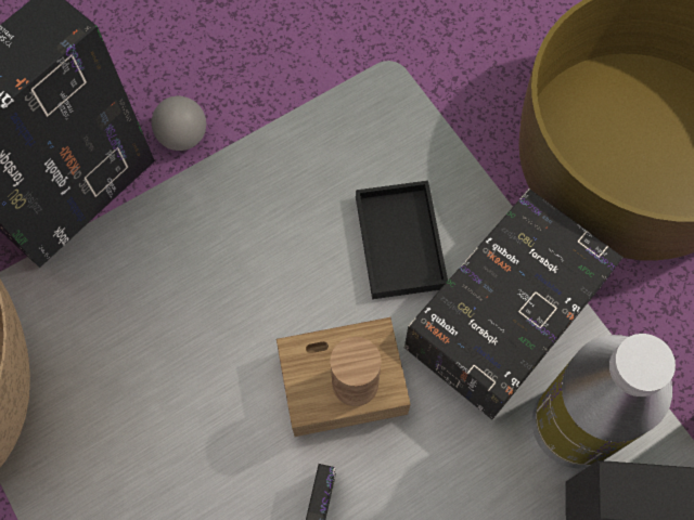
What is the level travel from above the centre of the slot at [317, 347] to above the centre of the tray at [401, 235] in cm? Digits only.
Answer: 10.4
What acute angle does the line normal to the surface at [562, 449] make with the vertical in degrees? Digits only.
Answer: 90
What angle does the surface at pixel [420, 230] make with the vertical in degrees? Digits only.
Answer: 90
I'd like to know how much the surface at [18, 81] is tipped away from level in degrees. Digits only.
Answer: 1
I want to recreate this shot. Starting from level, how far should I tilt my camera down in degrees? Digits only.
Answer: 69
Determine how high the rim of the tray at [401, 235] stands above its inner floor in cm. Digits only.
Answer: 1.0
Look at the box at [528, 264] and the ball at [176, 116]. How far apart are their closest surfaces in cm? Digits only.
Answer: 21.2
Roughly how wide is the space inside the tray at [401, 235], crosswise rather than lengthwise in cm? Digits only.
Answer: 4.8
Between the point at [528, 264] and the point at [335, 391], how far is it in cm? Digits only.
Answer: 15.0
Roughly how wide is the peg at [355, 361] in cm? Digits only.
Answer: 3.0
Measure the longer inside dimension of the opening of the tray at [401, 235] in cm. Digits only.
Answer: 7.4
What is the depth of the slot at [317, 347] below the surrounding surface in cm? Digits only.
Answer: 0.9
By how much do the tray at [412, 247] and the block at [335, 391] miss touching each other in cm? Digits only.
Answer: 2.4
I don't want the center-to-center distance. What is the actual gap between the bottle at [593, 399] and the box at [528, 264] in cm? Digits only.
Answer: 1.5
